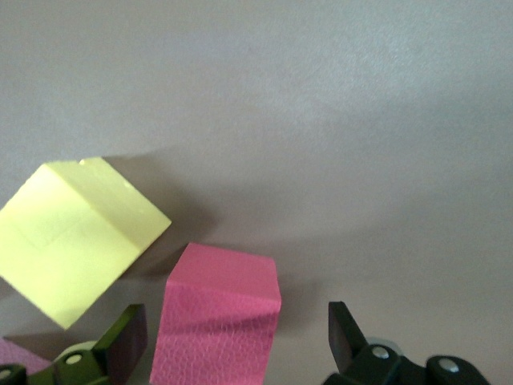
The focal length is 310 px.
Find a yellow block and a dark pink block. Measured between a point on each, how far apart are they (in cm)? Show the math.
Yellow block: at (77, 224), depth ≈ 14.8 cm
Dark pink block: at (221, 306), depth ≈ 15.7 cm
Offset in the image plane ≈ 8.1 cm
Depth offset = 15.7 - 14.8 = 0.9 cm
Total distance = sqrt(offset in the image plane^2 + depth offset^2) = sqrt(8.1^2 + 0.9^2) = 8.1 cm
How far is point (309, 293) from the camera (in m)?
0.218
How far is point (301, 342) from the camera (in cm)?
22.5
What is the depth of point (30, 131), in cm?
19.9
